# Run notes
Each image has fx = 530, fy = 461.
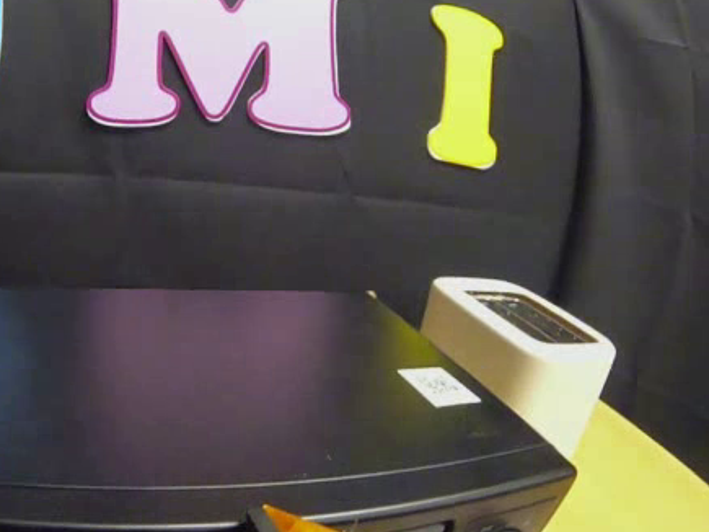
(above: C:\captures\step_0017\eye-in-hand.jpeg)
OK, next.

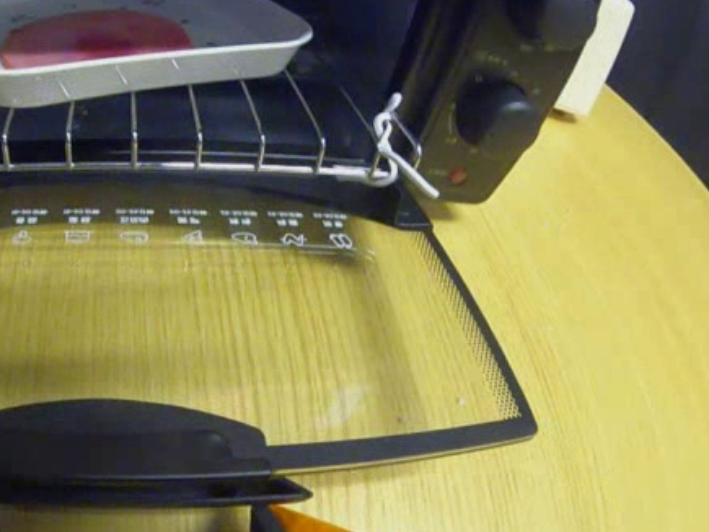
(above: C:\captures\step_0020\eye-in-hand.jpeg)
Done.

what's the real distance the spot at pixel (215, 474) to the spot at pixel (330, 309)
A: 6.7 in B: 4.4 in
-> B: 4.4 in
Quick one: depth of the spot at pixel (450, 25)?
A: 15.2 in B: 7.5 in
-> B: 7.5 in
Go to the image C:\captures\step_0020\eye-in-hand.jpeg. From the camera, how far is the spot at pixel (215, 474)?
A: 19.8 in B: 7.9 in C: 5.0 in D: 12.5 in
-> C: 5.0 in
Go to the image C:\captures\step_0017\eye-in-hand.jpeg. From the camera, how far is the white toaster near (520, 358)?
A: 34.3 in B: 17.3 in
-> B: 17.3 in
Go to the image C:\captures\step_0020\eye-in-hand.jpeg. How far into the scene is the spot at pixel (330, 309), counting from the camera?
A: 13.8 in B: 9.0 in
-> B: 9.0 in
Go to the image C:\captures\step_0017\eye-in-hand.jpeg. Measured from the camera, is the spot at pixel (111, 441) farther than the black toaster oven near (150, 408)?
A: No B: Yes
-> A: No
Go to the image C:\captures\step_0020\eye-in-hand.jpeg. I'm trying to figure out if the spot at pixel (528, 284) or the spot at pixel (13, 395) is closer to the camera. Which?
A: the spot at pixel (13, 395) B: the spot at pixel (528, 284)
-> A: the spot at pixel (13, 395)
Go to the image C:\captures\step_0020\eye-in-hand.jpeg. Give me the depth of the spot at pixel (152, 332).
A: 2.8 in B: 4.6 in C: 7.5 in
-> C: 7.5 in
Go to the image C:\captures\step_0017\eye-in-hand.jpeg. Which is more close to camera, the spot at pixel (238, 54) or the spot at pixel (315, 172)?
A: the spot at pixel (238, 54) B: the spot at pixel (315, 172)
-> A: the spot at pixel (238, 54)
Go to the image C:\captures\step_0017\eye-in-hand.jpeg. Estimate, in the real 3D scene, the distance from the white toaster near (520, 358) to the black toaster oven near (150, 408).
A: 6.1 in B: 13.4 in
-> B: 13.4 in
